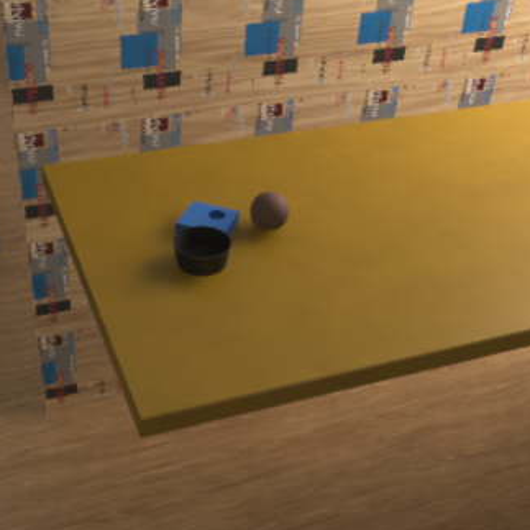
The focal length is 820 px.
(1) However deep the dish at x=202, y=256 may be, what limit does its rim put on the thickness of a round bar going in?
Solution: 7.6 centimetres
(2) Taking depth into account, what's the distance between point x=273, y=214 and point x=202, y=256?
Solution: 11.9 centimetres
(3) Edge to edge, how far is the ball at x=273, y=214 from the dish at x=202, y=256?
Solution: 6.5 centimetres
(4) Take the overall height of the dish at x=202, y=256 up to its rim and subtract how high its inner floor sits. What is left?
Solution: 3.1 centimetres
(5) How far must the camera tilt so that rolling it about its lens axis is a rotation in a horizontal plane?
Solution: 55 deg
